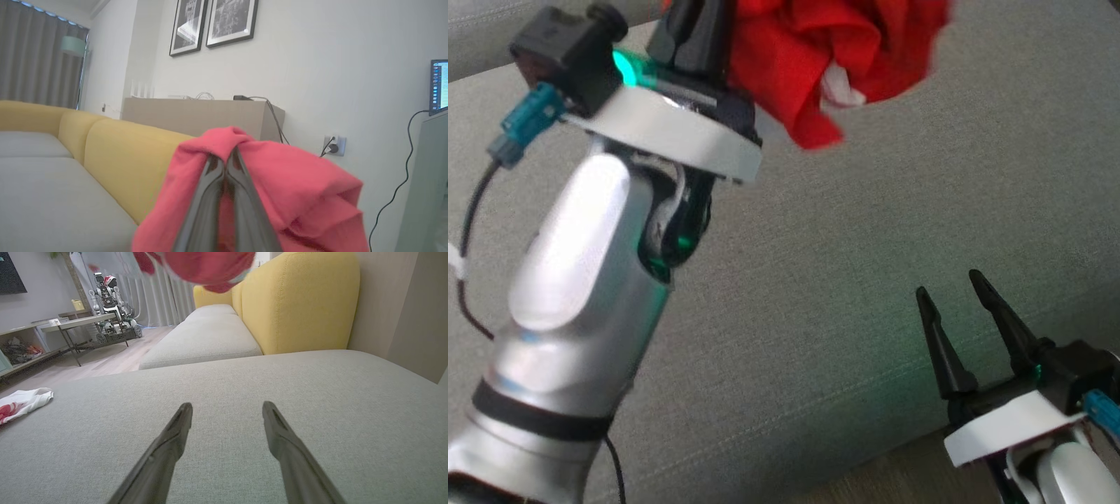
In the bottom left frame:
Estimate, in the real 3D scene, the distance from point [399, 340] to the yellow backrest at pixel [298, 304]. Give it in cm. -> around 29.4 cm
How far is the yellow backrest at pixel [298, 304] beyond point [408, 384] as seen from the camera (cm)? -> around 24.7 cm
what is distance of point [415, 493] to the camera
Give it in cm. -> around 16.9 cm
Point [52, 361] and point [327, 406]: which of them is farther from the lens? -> point [52, 361]
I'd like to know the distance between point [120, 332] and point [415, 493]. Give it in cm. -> around 304.0 cm
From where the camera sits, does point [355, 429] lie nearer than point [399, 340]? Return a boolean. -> true
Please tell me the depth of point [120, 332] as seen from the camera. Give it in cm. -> around 255.9 cm
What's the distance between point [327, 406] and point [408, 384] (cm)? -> around 18.5 cm
